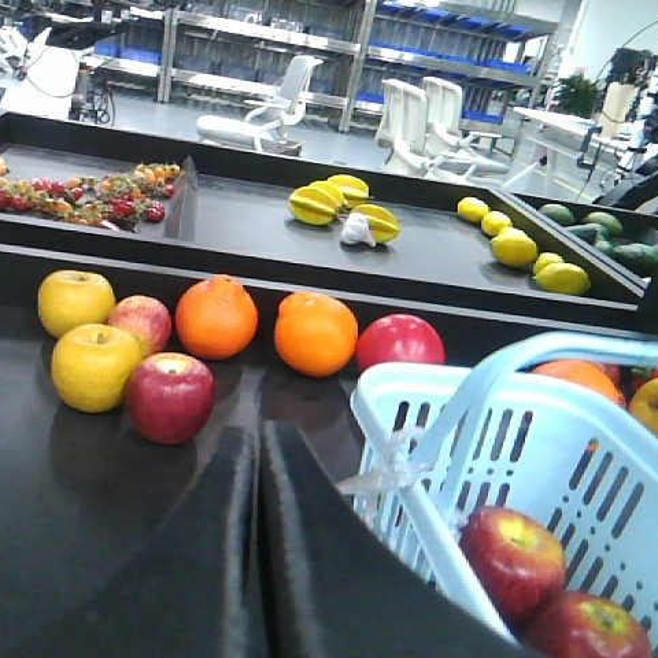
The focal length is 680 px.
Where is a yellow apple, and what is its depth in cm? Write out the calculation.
Pixel: (95, 359)
Endpoints: (72, 406), (111, 327)
Size in the image = √((111 - 72)² + (406 - 327)²) = 88 px
Physical size ≈ 7.9 cm
Distance = focal length × physical size / size in the image = 680 × 7.9 / 88 = 61.0 cm
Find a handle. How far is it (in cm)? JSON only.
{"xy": [549, 346], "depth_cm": 31.5}
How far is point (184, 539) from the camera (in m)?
0.08
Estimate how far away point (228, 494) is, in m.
0.09
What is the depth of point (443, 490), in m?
0.34
